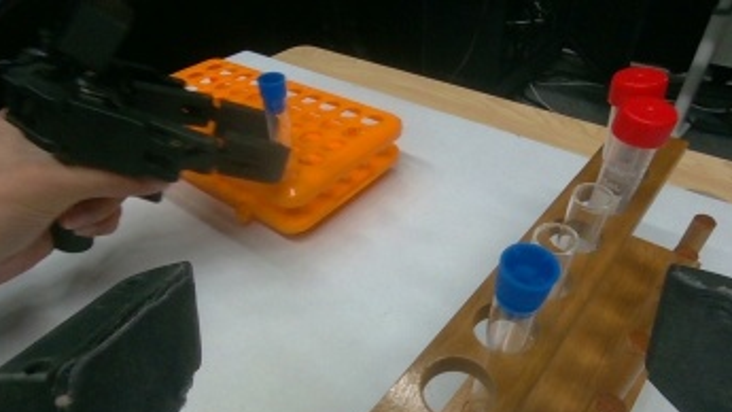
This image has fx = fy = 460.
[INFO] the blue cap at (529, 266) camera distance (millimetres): 130
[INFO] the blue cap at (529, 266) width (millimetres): 16
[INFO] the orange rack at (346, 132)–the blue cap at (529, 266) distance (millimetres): 246
